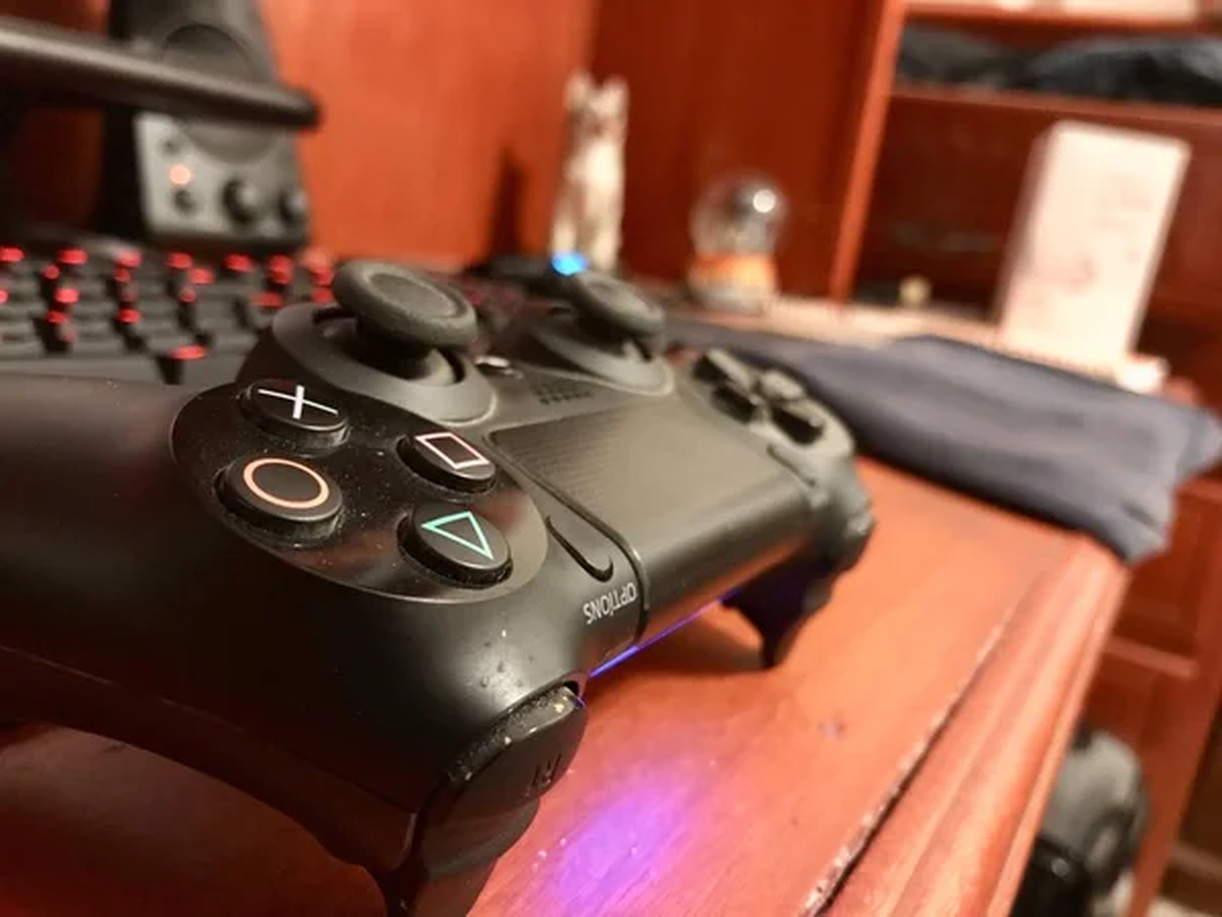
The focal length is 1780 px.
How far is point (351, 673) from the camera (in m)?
0.182
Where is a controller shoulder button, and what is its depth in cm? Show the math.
Pixel: (518, 757)
Edges: (451, 818), (581, 702)
Apparent size = sqrt((581 - 451)^2 + (818 - 702)^2) = 174 px
Physical size ≈ 1.8 cm
Distance from the camera = focal length * physical size / apparent size = 1780 * 1.8 / 174 = 18.4 cm
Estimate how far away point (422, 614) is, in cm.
18.6
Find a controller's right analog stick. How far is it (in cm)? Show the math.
Pixel: (404, 306)
Edges: (335, 278), (477, 335)
Apparent size = sqrt((477 - 335)^2 + (335 - 278)^2) = 153 px
Physical size ≈ 2.0 cm
Distance from the camera = focal length * physical size / apparent size = 1780 * 2.0 / 153 = 23.3 cm
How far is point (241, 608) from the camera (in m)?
0.183
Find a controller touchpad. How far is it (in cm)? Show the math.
Pixel: (664, 490)
Edges: (497, 433), (803, 534)
Apparent size = sqrt((803 - 497)^2 + (534 - 433)^2) = 322 px
Physical size ≈ 4.2 cm
Distance from the camera = focal length * physical size / apparent size = 1780 * 4.2 / 322 = 23.2 cm
